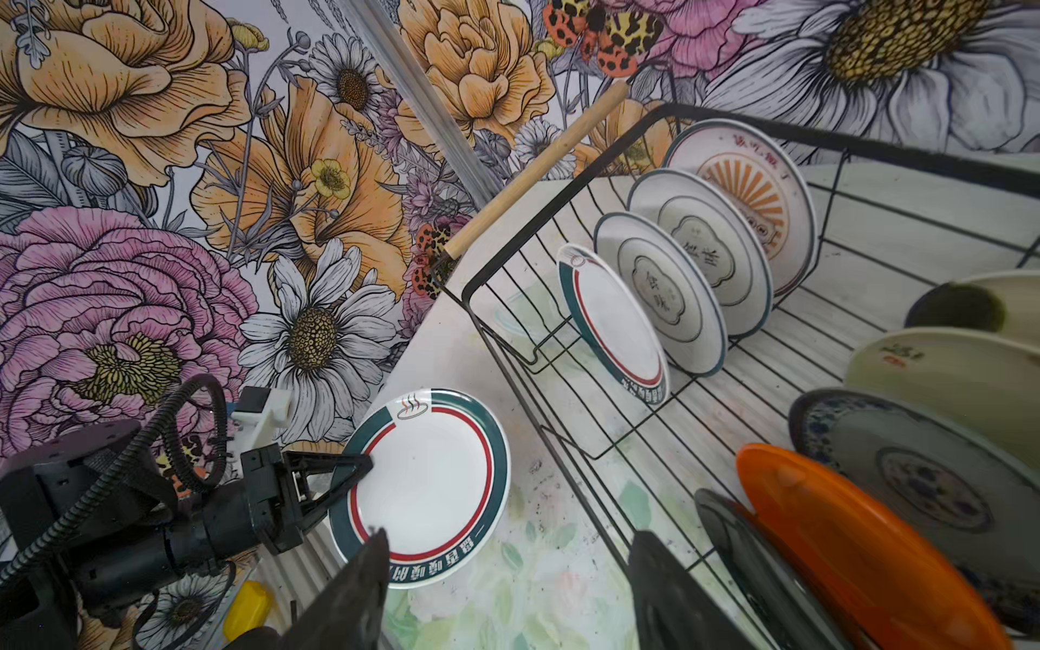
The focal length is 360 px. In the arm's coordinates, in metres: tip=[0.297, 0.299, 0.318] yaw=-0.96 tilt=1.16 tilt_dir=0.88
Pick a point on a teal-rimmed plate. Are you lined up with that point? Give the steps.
Teal-rimmed plate: pixel (431, 493)
Where the gripper would land if it went straight down: (687, 598)
Gap right in the picture ≈ -0.206 m
Gap up in the picture ≈ 0.087 m
Picture right, in the arm's axes = (cos(yaw), sin(yaw)) = (cos(-0.96), sin(-0.96)) = (0.574, -0.819)
Picture up, in the arm's axes = (-sin(yaw), cos(yaw)) = (0.819, 0.574)
Move = gap right * picture right + gap up * picture up = -0.206 * (0.574, -0.819) + 0.087 * (0.819, 0.574) = (-0.047, 0.219) m
Target = tip + move = (0.297, 0.299) + (-0.047, 0.219) = (0.250, 0.518) m
Length of the move = sqrt((-0.047)^2 + 0.219^2) = 0.224 m
Lined up (within 0.02 m)? 0.224 >= 0.02, so no
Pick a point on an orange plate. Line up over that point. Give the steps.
Orange plate: pixel (883, 574)
Where the gripper would land if it went straight down: (687, 598)
Gap right in the picture ≈ 0.119 m
Gap up in the picture ≈ 0.007 m
Picture right, in the arm's axes = (cos(yaw), sin(yaw)) = (cos(-0.96), sin(-0.96)) = (0.574, -0.819)
Picture up, in the arm's axes = (-sin(yaw), cos(yaw)) = (0.819, 0.574)
Move = gap right * picture right + gap up * picture up = 0.119 * (0.574, -0.819) + 0.007 * (0.819, 0.574) = (0.074, -0.093) m
Target = tip + move = (0.297, 0.299) + (0.074, -0.093) = (0.371, 0.206) m
Length of the move = sqrt(0.074^2 + (-0.093)^2) = 0.119 m
Already lined up (within 0.02 m)? 0.119 >= 0.02, so no
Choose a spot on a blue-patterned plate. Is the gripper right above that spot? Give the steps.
Blue-patterned plate: pixel (868, 439)
Where the gripper would land if it went straight down: (687, 598)
Gap right in the picture ≈ 0.145 m
Gap up in the picture ≈ 0.076 m
Picture right, in the arm's axes = (cos(yaw), sin(yaw)) = (cos(-0.96), sin(-0.96)) = (0.574, -0.819)
Picture up, in the arm's axes = (-sin(yaw), cos(yaw)) = (0.819, 0.574)
Move = gap right * picture right + gap up * picture up = 0.145 * (0.574, -0.819) + 0.076 * (0.819, 0.574) = (0.145, -0.075) m
Target = tip + move = (0.297, 0.299) + (0.145, -0.075) = (0.442, 0.224) m
Length of the move = sqrt(0.145^2 + (-0.075)^2) = 0.163 m
Lined up (within 0.02 m)? 0.163 >= 0.02, so no
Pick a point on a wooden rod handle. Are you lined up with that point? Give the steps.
Wooden rod handle: pixel (604, 104)
Where the gripper would land if it went straight down: (687, 598)
Gap right in the picture ≈ 0.055 m (measured parallel to the ground, though from here the point appears left of the landing spot)
Gap up in the picture ≈ 0.399 m
Picture right, in the arm's axes = (cos(yaw), sin(yaw)) = (cos(-0.96), sin(-0.96)) = (0.574, -0.819)
Picture up, in the arm's axes = (-sin(yaw), cos(yaw)) = (0.819, 0.574)
Move = gap right * picture right + gap up * picture up = 0.055 * (0.574, -0.819) + 0.399 * (0.819, 0.574) = (0.358, 0.184) m
Target = tip + move = (0.297, 0.299) + (0.358, 0.184) = (0.655, 0.483) m
Length of the move = sqrt(0.358^2 + 0.184^2) = 0.403 m
Lined up (within 0.02 m)? 0.403 >= 0.02, so no
